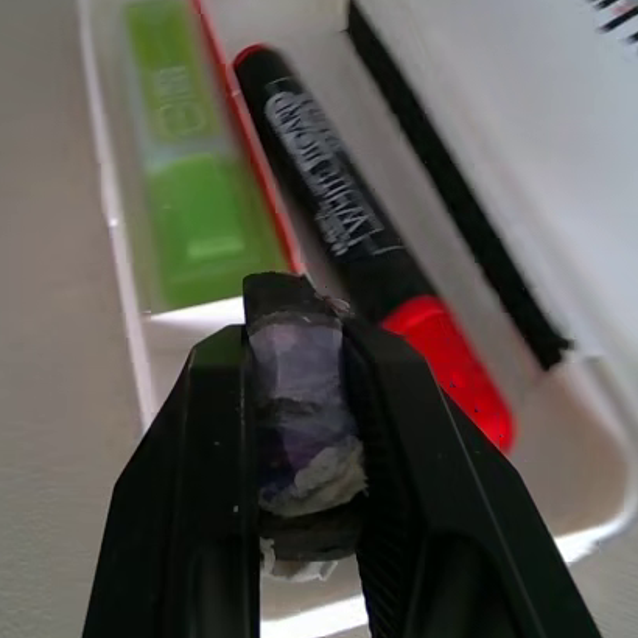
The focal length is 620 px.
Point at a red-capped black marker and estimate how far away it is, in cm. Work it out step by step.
Location: (383, 279)
Endpoints: (337, 273), (398, 235)
Size in the image = √((398 - 337)² + (273 - 235)²) = 72 px
Actual size ≈ 1.6 cm
Distance from the camera = focal length · actual size / size in the image = 620 · 1.6 / 72 = 13.8 cm
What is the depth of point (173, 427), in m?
0.069
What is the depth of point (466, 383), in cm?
12.1
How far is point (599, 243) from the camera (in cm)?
12.9
